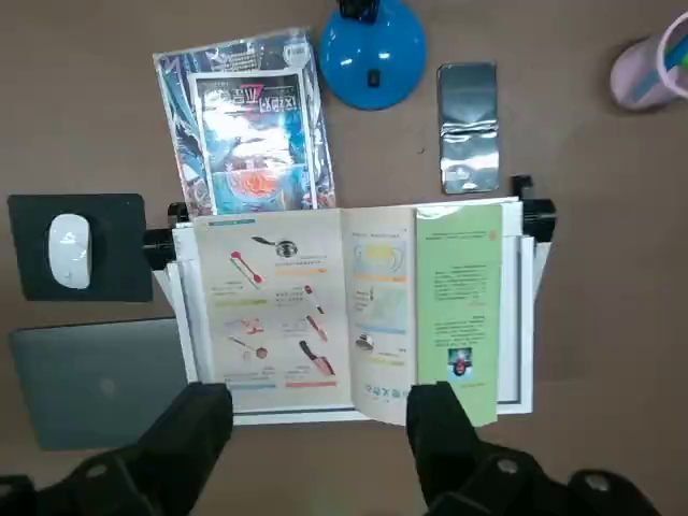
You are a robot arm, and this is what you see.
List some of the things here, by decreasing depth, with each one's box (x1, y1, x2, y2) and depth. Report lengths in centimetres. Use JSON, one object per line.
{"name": "gray laptop", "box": [10, 318, 187, 450], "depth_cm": 65.6}
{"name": "black mouse pad", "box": [8, 194, 153, 302], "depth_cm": 62.4}
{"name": "white computer mouse", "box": [48, 214, 91, 289], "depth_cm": 59.4}
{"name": "plastic-wrapped blue book", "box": [154, 29, 334, 216], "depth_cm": 54.4}
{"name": "blue round lamp base", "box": [319, 0, 426, 110], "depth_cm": 53.9}
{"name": "pink pen cup", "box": [610, 12, 688, 111], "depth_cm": 48.7}
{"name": "open book", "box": [195, 204, 502, 426], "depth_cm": 46.2}

